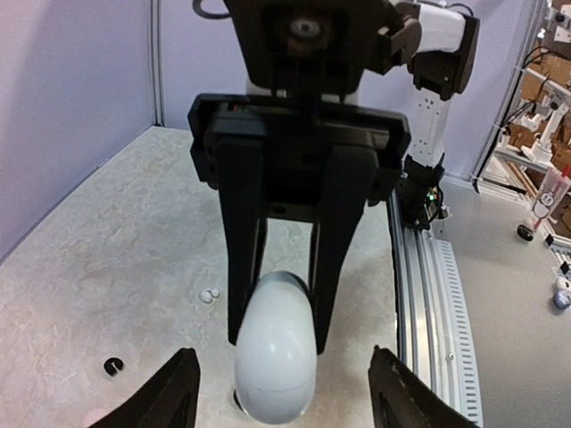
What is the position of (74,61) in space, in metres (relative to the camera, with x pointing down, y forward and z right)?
(-0.326, 0.506, -0.459)

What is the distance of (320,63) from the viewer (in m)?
0.081

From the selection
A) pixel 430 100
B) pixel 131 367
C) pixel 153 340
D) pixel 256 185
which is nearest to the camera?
pixel 256 185

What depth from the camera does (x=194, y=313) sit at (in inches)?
16.15

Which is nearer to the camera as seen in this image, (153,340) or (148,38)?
(153,340)

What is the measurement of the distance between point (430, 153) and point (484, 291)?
11.44 inches

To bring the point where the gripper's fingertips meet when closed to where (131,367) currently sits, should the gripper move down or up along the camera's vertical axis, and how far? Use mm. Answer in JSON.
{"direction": "down", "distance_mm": 154}

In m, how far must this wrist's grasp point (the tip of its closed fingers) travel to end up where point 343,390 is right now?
0.318

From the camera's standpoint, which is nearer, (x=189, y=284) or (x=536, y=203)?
(x=189, y=284)

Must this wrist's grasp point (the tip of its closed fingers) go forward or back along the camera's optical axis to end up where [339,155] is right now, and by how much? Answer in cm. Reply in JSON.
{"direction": "forward", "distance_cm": 2.2}

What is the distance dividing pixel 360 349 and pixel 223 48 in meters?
0.799

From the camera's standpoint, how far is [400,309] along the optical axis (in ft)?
1.491

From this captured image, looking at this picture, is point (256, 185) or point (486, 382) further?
point (486, 382)

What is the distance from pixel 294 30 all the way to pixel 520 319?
0.638m

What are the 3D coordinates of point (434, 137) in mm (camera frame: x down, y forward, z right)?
(-131, 494, 275)

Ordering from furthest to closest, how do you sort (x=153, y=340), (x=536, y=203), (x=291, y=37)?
(x=536, y=203) > (x=153, y=340) > (x=291, y=37)

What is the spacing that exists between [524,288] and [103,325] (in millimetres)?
791

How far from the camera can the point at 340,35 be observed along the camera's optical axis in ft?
0.227

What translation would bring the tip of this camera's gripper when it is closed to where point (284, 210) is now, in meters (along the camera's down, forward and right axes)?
(-0.052, 0.067, 0.000)

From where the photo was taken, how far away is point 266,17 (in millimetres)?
65

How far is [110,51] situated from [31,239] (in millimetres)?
486

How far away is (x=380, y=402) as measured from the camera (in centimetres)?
8.9

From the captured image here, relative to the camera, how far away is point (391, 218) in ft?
2.091

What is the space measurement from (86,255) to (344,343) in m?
0.453

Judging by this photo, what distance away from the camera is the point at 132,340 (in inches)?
14.07

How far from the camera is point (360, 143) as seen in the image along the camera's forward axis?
115mm

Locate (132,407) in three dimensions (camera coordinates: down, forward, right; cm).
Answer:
(5.2, 6.2, -4.0)
